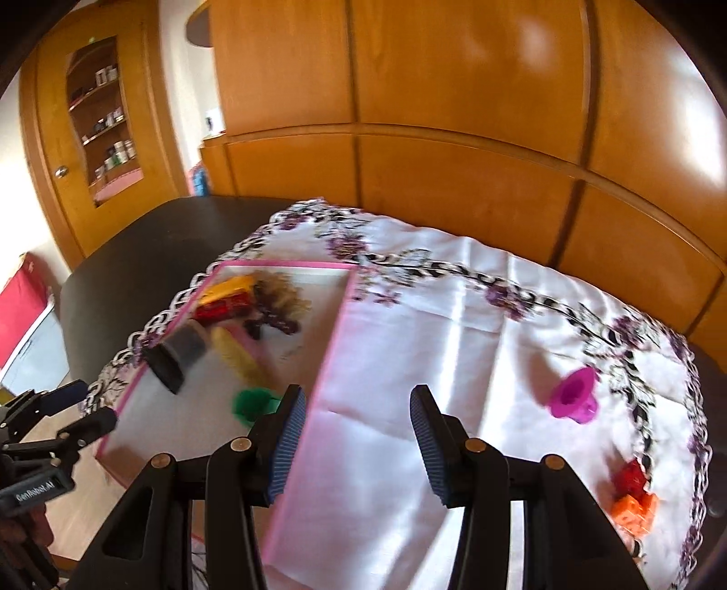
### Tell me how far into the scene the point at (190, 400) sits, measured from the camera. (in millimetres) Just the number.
220

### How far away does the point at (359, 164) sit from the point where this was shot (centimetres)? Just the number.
44.7

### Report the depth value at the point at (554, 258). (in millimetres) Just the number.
373

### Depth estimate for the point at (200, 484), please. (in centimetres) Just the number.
6.1

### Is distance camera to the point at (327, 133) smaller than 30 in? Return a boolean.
True

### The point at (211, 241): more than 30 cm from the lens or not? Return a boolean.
True

